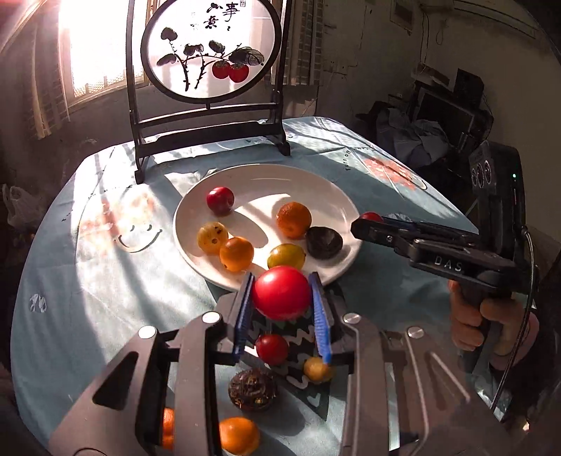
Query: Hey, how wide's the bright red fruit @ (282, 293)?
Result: About 3.0 cm, judging by the image.
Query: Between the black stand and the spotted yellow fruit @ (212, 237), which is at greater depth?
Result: The black stand.
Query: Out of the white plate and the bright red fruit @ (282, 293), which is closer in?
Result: It looks like the bright red fruit is nearer.
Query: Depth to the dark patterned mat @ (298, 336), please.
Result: That's 20.0 cm.
